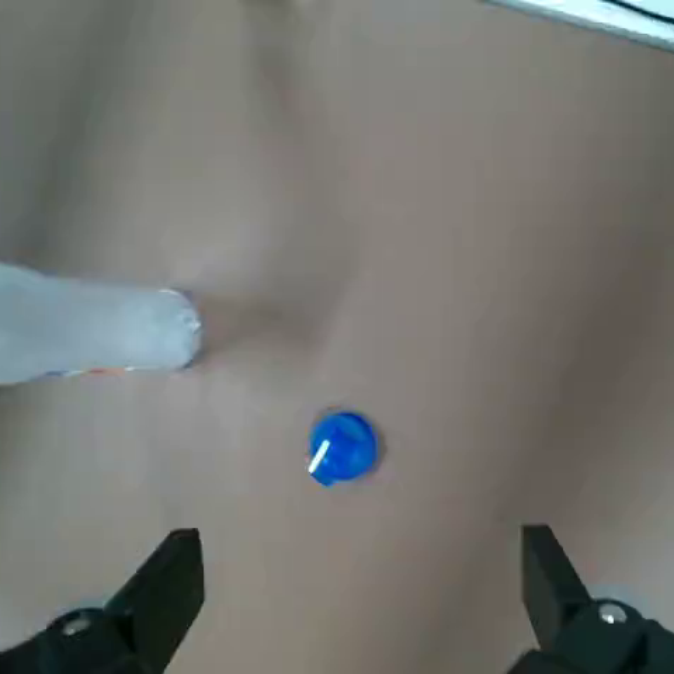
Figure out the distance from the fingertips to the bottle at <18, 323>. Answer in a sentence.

The straight-line distance between the gripper tips and the bottle at <18, 323> is 33.3 cm.

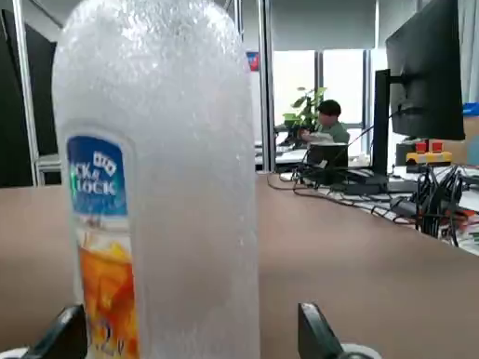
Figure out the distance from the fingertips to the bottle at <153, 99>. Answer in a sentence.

The straight-line distance between the gripper tips and the bottle at <153, 99> is 9.2 cm.

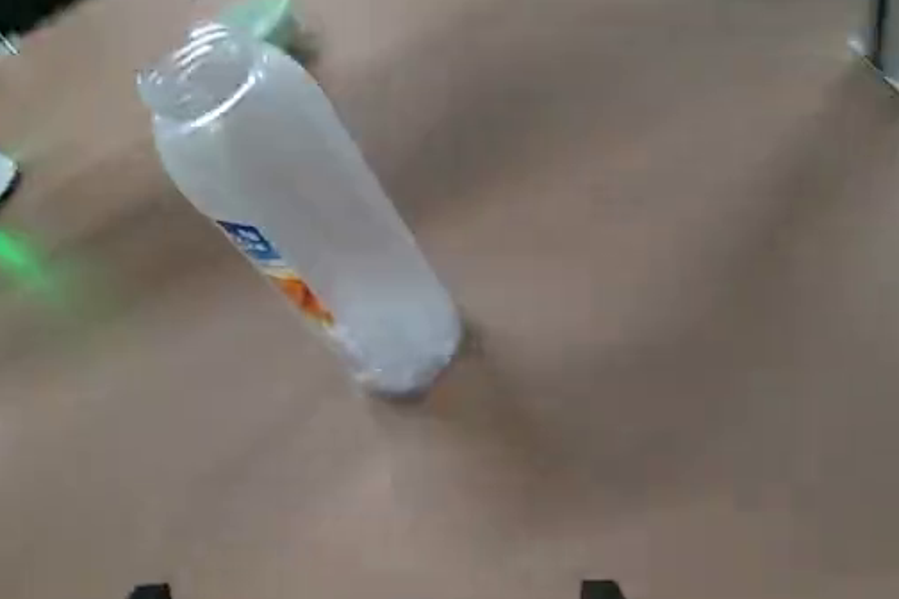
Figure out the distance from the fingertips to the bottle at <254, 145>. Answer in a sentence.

The straight-line distance between the gripper tips and the bottle at <254, 145> is 23.8 cm.

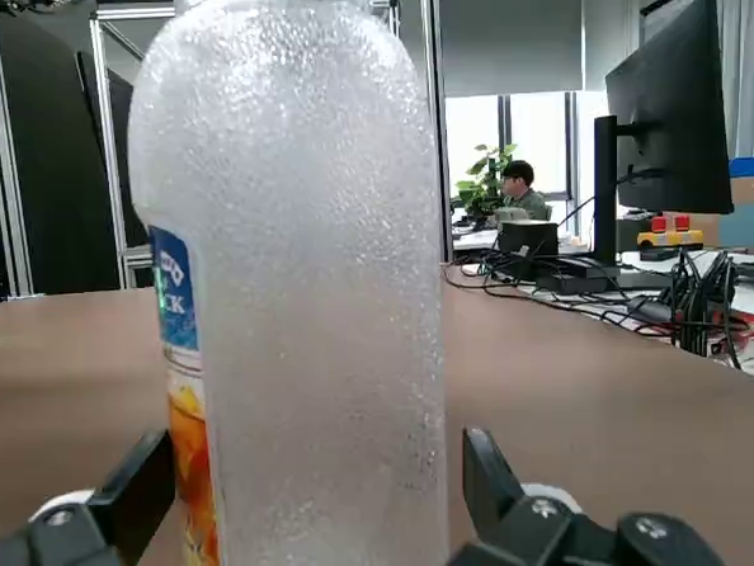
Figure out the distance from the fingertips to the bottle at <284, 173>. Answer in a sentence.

The straight-line distance between the gripper tips and the bottle at <284, 173> is 8.8 cm.

